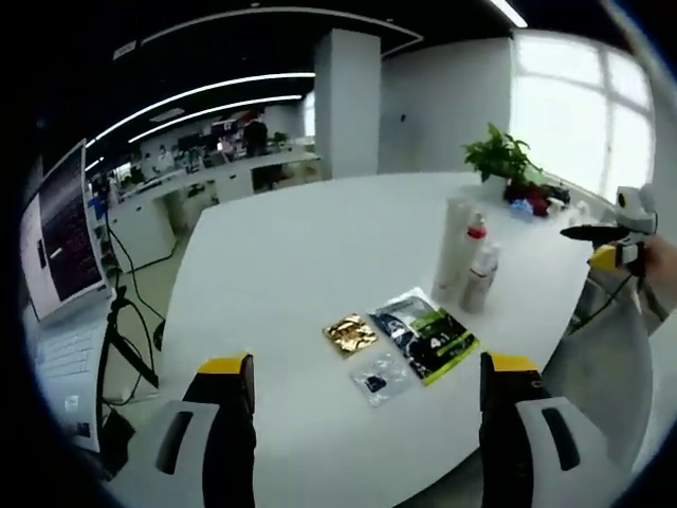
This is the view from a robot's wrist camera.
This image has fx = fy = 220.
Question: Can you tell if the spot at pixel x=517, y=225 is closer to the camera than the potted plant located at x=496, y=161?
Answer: yes

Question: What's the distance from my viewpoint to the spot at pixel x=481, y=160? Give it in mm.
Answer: ~894 mm

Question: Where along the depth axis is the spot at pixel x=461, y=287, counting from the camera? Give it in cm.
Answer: ~37.8 cm

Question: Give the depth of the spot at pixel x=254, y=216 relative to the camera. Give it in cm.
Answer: ~74.3 cm

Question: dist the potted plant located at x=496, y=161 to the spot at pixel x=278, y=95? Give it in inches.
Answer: ~207.1 in

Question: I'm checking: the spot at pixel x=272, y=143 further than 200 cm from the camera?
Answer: yes

